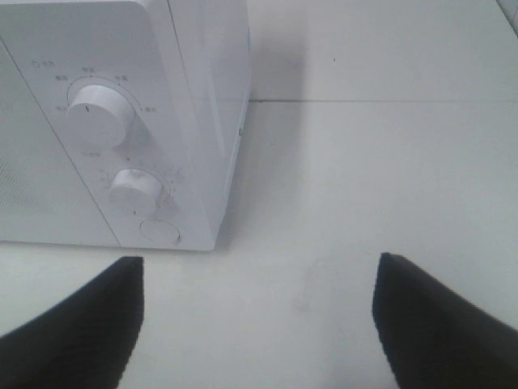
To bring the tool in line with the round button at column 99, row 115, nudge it left.
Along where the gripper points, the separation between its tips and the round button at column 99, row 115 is 15 centimeters.
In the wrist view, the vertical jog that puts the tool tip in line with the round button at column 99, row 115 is 2 centimeters up.
